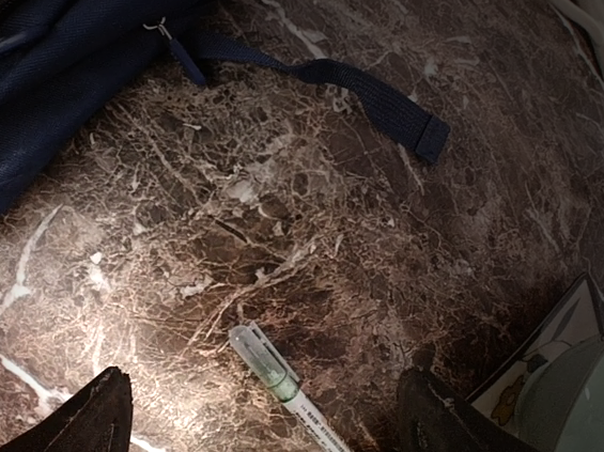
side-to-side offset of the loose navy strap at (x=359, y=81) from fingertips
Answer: Right 0.050 metres.
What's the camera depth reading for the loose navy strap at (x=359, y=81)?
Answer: 0.185 metres.
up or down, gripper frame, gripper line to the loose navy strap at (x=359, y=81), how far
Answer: Up 0.067 metres.
